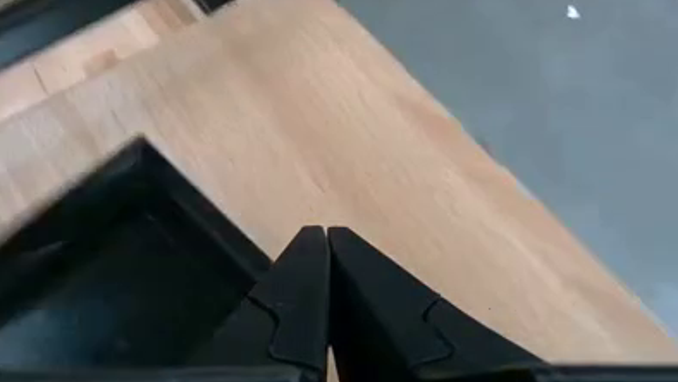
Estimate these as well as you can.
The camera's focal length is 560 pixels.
Which one is closer to the lens, the surface at (x=415, y=348) or the surface at (x=522, y=12), in this image?
The surface at (x=415, y=348)
For the log: distance between the surface at (x=635, y=55) and the surface at (x=424, y=289)? In centimetres, please.
About 157.0 centimeters
Would the surface at (x=635, y=55) be farther from the viewpoint than the surface at (x=233, y=95)? (Y/N)
Y
Measured from the camera, is the surface at (x=424, y=289) farther than the surface at (x=498, y=124)? (Y/N)
N
Find the depth of the surface at (x=489, y=179). In centimetres, please.
About 15.7 centimeters
